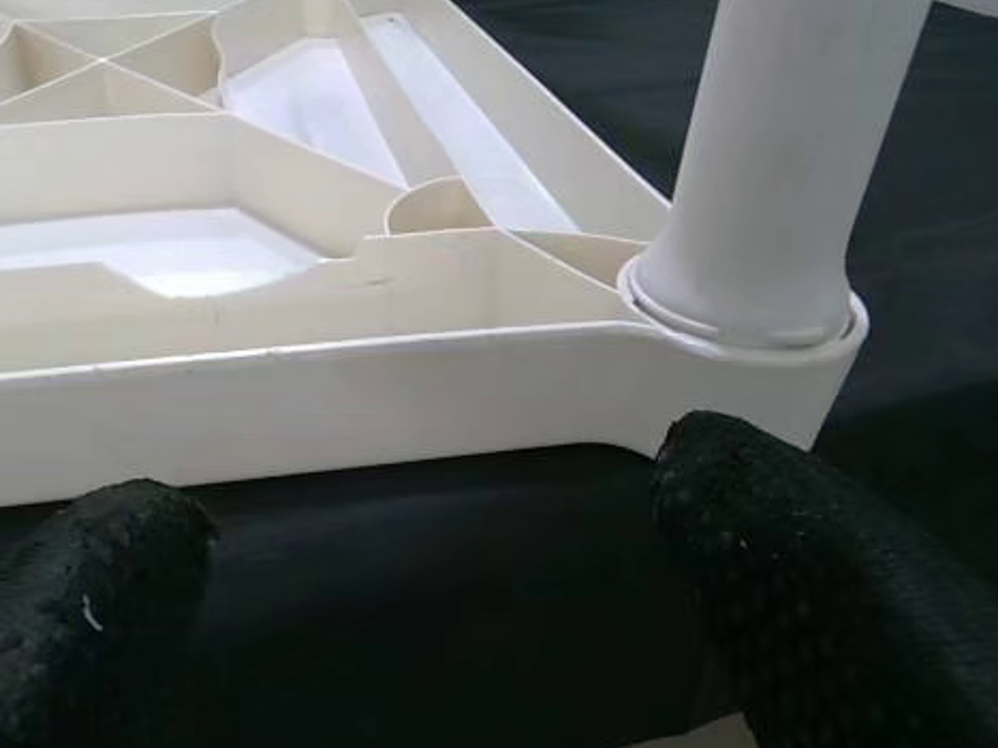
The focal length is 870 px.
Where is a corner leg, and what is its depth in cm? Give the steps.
Position in the image: (783, 150)
Edge pixels: (697, 95), (882, 142)
Size in pixels = sqrt((882 - 697)^2 + (142 - 95)^2) = 191 px
Physical size: about 3.3 cm
Distance = focal length * physical size / size in pixels = 870 * 3.3 / 191 = 15.0 cm
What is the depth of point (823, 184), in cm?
15.4
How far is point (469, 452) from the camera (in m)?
0.192
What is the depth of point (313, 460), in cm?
18.6
